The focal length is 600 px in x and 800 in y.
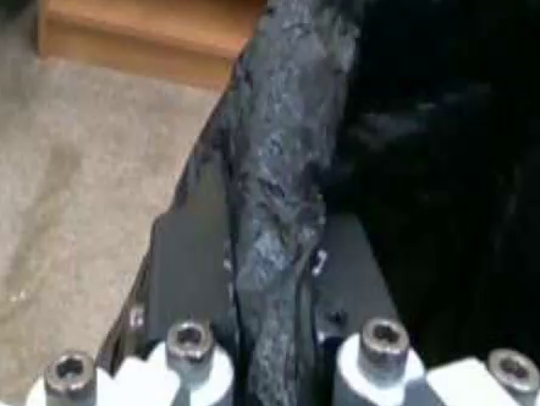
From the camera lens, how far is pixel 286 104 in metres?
0.12

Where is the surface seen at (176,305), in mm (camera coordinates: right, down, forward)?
(-15, 12, 96)

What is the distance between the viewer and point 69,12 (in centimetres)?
96.1

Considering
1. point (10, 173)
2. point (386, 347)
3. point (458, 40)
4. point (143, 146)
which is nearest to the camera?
point (386, 347)

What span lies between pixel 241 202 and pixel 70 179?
72.8 cm

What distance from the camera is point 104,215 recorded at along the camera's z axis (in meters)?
0.75

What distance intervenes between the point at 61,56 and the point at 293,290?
3.217ft

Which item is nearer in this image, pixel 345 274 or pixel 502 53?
pixel 345 274

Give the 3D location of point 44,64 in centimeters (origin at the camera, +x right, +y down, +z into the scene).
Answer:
(-37.5, -17.3, 96.0)

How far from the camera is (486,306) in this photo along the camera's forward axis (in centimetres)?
23.4

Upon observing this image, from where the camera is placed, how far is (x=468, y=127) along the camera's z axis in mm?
197

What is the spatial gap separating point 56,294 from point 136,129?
0.30 meters

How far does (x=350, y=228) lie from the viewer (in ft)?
0.39

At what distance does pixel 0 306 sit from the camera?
2.023 ft

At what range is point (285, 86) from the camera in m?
0.12

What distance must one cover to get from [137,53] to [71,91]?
0.13 metres

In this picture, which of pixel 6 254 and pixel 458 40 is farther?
pixel 6 254

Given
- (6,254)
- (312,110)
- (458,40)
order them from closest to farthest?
(312,110), (458,40), (6,254)

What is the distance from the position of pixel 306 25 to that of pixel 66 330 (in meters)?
0.56

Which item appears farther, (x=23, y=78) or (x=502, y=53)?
(x=23, y=78)

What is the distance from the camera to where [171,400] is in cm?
7.9

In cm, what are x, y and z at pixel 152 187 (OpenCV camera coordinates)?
(-16.4, -1.6, 81.7)

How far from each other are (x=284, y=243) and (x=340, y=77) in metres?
0.04
